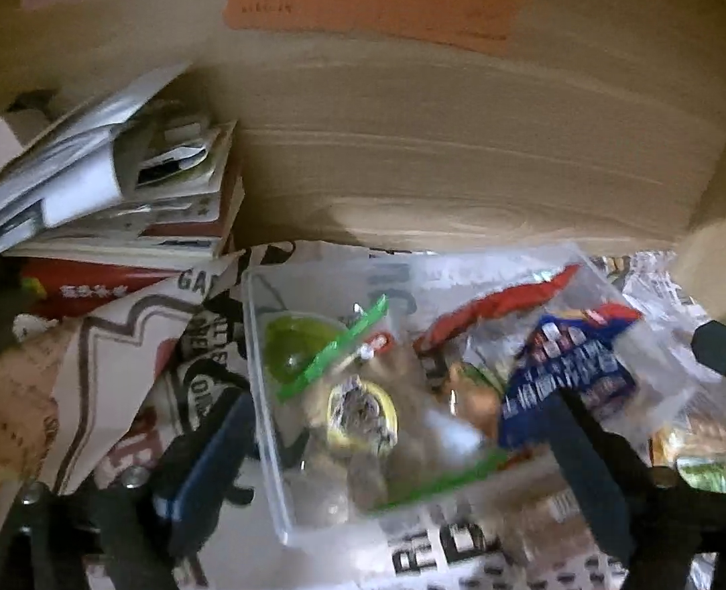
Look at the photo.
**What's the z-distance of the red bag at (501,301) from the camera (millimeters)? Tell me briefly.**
The red bag at (501,301) sits about 230 millimetres away.

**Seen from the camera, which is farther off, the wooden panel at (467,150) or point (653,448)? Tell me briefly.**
The wooden panel at (467,150) is more distant.

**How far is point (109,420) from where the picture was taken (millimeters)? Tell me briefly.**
Around 209 millimetres.

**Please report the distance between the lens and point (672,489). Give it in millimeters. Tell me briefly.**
Estimated at 59 millimetres.

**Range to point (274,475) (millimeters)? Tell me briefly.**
It's about 152 millimetres away.

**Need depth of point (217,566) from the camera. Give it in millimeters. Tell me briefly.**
That's 172 millimetres.

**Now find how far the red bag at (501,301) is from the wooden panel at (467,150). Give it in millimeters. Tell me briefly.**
Approximately 150 millimetres.

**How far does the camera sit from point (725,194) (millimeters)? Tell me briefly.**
Estimated at 327 millimetres.

